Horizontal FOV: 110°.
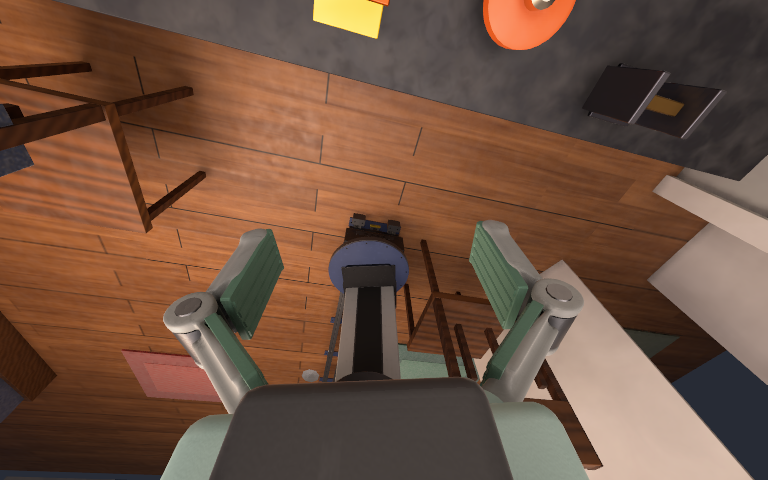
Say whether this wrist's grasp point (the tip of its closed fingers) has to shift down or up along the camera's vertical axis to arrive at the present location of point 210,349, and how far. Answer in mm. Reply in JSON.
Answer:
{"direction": "down", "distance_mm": 31}

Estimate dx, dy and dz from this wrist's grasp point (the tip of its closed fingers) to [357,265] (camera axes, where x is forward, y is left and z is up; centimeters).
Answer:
(129.1, 13.5, -13.2)

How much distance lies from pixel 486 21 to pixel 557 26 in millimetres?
80

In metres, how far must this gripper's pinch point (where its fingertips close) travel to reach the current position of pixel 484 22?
0.345

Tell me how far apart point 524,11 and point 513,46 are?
0.105 feet

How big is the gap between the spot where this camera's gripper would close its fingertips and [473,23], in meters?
0.381

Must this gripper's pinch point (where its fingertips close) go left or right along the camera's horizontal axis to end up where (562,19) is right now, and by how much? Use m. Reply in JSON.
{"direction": "right", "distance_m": 0.206}

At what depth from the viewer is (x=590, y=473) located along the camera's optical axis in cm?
117.2

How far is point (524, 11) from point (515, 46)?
32 mm

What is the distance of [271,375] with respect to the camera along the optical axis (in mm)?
2511

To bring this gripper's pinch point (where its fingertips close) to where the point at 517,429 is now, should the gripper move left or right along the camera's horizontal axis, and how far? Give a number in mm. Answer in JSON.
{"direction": "right", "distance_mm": 28}

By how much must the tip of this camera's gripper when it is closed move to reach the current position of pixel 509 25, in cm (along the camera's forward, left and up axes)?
(17.3, -14.7, 24.6)

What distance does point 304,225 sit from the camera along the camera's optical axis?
1564mm

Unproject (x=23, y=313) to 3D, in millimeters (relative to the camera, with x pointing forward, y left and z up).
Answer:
(1932, 2560, -522)

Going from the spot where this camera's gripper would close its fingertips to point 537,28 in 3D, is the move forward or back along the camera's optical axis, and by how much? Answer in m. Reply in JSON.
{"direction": "forward", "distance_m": 0.175}

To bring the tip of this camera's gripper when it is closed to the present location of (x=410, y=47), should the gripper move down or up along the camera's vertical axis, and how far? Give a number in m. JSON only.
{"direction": "up", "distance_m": 0.264}

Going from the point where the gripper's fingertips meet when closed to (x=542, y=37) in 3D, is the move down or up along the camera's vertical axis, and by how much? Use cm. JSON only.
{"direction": "up", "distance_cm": 23.8}

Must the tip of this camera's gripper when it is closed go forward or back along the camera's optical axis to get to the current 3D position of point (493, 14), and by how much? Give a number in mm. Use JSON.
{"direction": "forward", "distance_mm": 168}

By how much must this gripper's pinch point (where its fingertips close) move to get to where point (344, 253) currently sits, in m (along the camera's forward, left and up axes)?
(1.250, 0.197, -0.067)

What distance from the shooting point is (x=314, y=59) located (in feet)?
1.231
